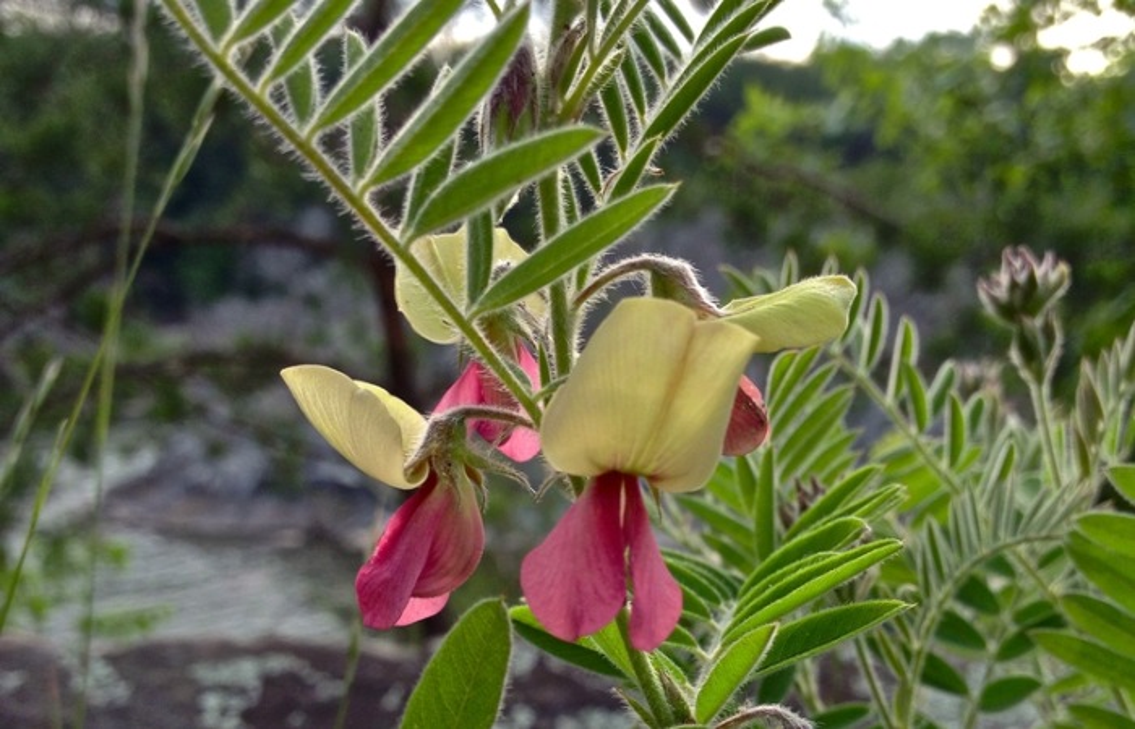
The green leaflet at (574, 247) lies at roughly 6.3 inches from the camera.
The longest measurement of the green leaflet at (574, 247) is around 0.8 inches.
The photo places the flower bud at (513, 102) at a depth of 6.5 inches.
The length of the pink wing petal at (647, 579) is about 0.6 inches.
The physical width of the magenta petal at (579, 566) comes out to 0.4 inches.
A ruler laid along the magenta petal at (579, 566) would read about 0.6 inches.
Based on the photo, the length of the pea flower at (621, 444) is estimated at 1.2 inches.
